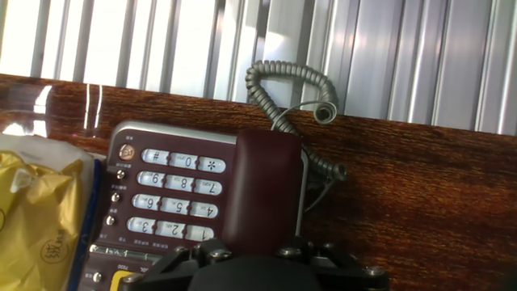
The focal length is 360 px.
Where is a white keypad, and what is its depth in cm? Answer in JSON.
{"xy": [153, 156], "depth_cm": 29.8}
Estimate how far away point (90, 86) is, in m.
0.33
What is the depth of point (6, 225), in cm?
25.1
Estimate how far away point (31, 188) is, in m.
0.26
